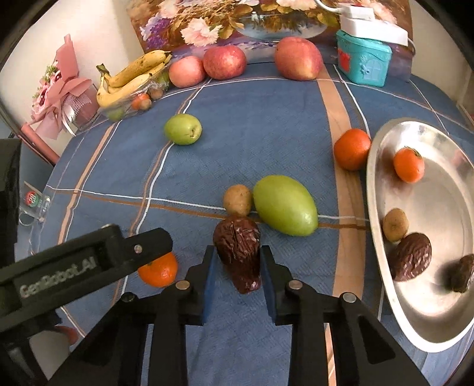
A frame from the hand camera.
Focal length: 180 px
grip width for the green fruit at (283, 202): 42 millimeters
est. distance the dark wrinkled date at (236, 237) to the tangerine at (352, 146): 115 millimeters
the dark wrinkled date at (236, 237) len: 52 millimeters
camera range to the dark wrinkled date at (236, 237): 114 millimeters
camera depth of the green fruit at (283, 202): 116 millimeters
